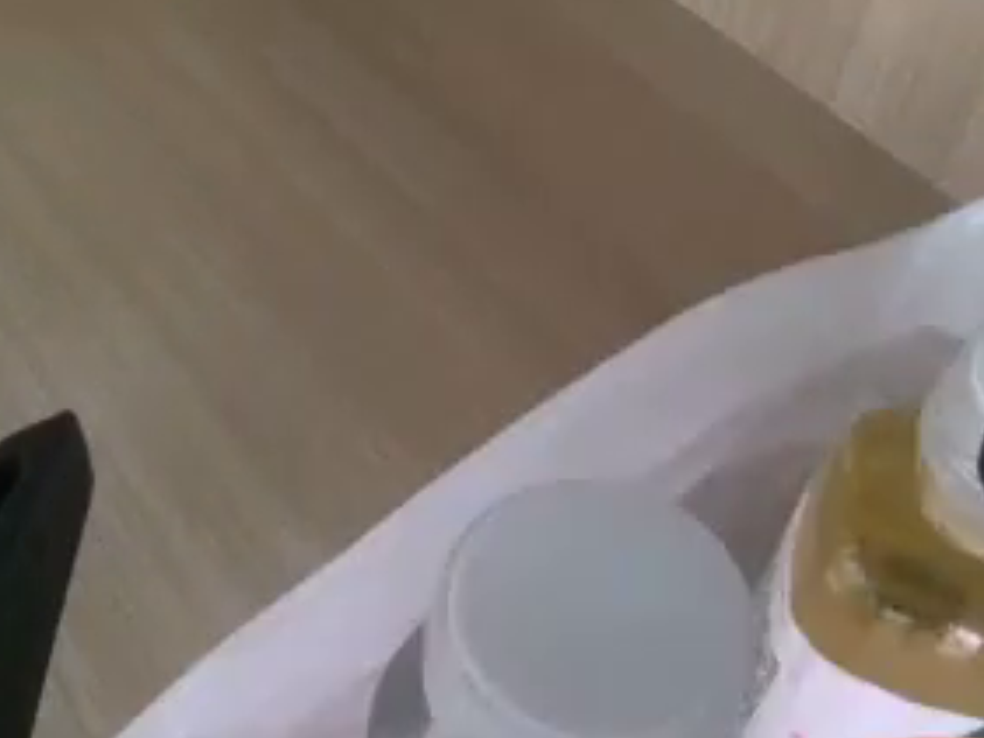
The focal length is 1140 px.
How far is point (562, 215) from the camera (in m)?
0.46
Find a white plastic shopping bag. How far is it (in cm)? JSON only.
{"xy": [712, 414], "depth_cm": 30.6}
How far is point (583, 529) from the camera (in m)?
0.14
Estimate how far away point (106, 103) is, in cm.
50.2
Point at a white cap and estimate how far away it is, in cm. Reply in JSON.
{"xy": [590, 631], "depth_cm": 13.4}
